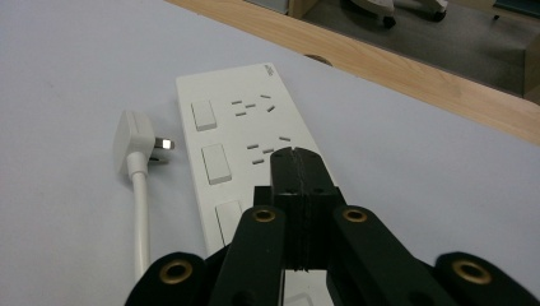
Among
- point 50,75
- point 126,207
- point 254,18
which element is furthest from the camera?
point 254,18

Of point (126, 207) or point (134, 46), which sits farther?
point (134, 46)

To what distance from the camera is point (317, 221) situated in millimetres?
76

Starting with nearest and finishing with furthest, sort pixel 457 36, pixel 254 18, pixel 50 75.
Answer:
pixel 50 75 < pixel 254 18 < pixel 457 36

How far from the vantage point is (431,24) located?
162.8cm

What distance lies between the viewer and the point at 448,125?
244 mm

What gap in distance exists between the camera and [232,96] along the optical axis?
8.43 inches

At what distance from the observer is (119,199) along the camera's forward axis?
0.608 ft

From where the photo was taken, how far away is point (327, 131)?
23.2 centimetres

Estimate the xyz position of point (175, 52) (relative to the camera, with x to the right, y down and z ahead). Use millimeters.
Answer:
(-97, -103, 284)

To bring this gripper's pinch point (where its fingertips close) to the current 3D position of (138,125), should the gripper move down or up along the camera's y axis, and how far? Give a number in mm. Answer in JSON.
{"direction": "up", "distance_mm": 24}

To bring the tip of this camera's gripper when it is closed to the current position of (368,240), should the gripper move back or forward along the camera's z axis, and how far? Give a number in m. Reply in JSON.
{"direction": "back", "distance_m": 0.053}

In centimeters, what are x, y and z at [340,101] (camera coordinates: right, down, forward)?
(6.5, -4.7, 25.5)

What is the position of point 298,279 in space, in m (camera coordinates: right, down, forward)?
(0.015, 0.063, 0.138)

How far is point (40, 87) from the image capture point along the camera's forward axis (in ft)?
0.80

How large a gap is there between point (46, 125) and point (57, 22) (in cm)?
16.0

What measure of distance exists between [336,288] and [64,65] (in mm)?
310

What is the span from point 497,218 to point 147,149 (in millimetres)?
243

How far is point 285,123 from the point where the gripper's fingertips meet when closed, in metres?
0.09

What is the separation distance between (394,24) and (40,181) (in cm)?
182.5

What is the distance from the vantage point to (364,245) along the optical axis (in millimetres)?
58

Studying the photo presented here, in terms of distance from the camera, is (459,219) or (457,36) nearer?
(459,219)

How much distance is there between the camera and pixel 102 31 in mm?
300

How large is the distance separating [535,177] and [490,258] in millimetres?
91

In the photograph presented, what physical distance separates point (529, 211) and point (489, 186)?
1.08 inches

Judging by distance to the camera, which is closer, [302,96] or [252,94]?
[252,94]

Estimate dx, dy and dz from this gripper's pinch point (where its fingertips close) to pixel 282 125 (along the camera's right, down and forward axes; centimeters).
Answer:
(0.0, -2.6, 8.7)
